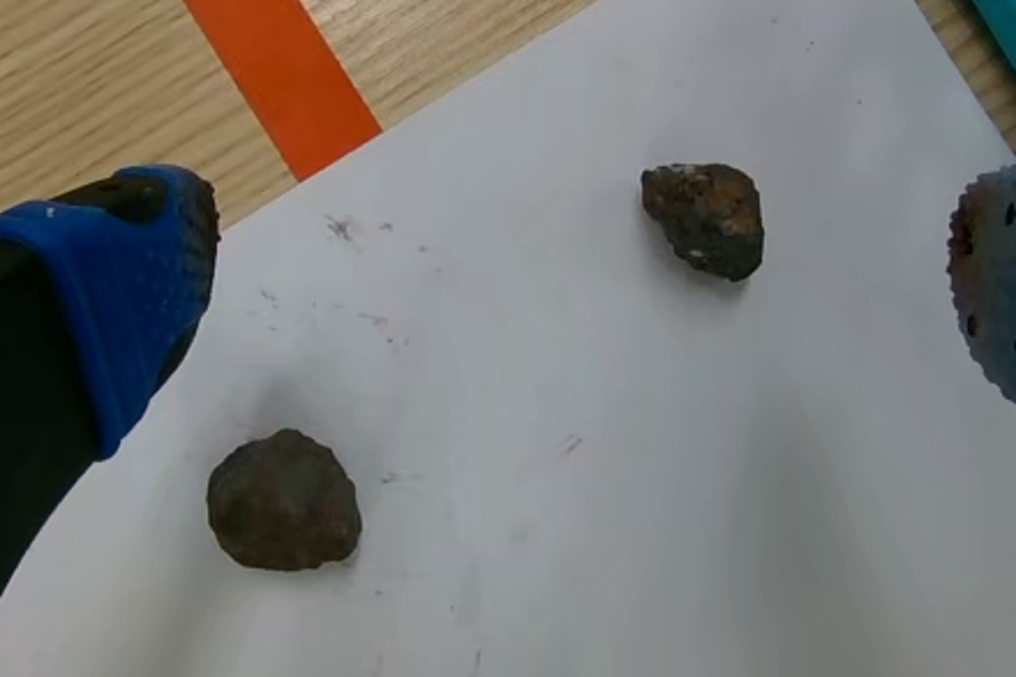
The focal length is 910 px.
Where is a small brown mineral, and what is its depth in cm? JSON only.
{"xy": [282, 500], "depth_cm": 15.8}
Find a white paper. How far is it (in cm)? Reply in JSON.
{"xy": [682, 511], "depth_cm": 18.6}
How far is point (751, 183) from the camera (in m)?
0.179
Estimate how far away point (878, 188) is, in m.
0.199
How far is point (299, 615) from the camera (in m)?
0.174
